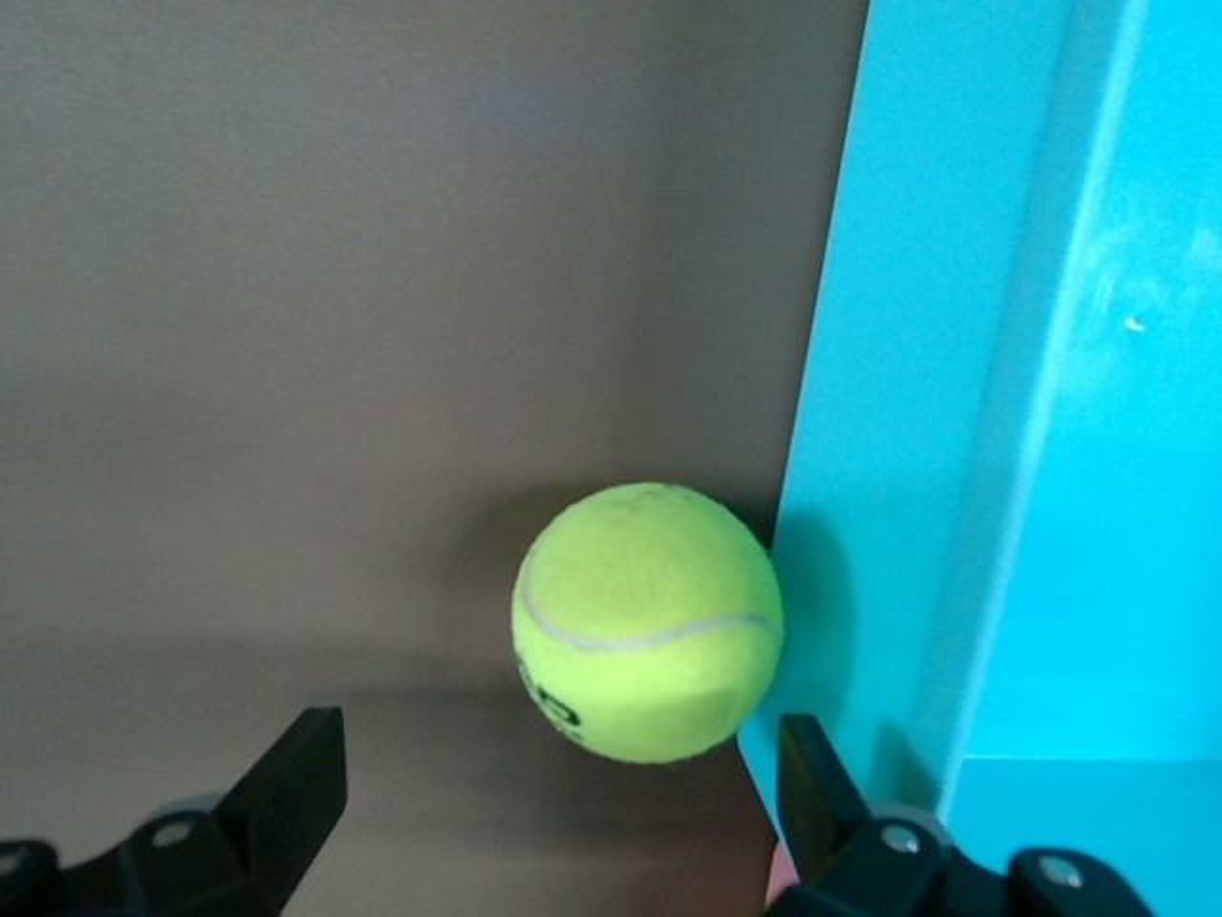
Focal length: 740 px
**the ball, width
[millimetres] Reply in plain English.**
From the image, the width of the ball is estimated at 65 mm.

